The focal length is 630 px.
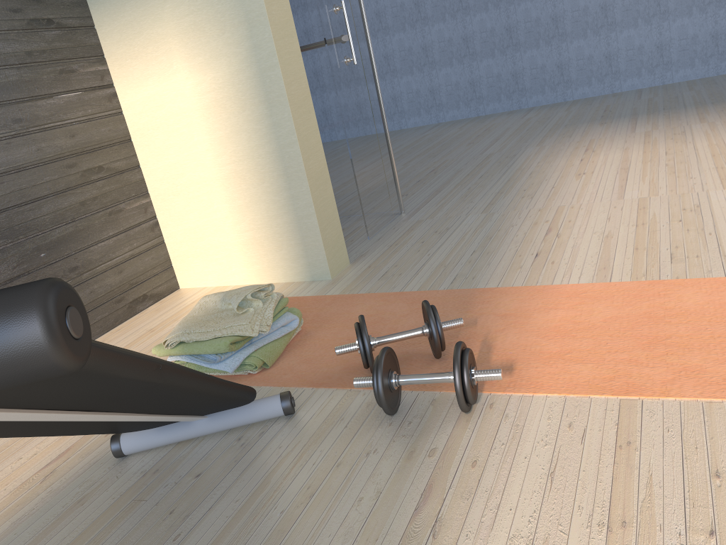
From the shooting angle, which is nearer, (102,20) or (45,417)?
(45,417)

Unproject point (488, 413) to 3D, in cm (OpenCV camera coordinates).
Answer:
(31, 34, 154)

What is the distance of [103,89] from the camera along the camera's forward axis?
2818 mm

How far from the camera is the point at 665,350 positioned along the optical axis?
1.64 metres

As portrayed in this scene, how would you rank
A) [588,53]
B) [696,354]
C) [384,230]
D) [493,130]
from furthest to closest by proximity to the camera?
[588,53]
[493,130]
[384,230]
[696,354]

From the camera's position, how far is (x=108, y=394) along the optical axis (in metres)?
0.85

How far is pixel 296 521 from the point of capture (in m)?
1.32

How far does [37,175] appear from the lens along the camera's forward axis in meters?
2.50

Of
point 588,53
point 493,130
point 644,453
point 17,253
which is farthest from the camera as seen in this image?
point 588,53

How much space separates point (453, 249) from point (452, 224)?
422 mm

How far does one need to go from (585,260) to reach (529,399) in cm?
97

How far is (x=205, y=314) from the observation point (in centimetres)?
220

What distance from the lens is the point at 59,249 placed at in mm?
2571

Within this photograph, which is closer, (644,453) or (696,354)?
(644,453)

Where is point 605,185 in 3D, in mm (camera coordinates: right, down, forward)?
(1275, -457, 3310)

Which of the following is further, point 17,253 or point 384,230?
point 384,230

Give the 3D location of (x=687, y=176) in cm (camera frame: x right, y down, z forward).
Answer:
(162, -48, 314)

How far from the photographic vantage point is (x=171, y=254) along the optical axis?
123 inches

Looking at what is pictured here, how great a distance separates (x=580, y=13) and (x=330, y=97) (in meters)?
4.33

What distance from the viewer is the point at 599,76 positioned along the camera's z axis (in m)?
6.83

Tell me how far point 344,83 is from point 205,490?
216 cm

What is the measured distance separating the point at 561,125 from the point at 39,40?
14.0 ft

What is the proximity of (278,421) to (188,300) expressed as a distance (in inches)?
55.1
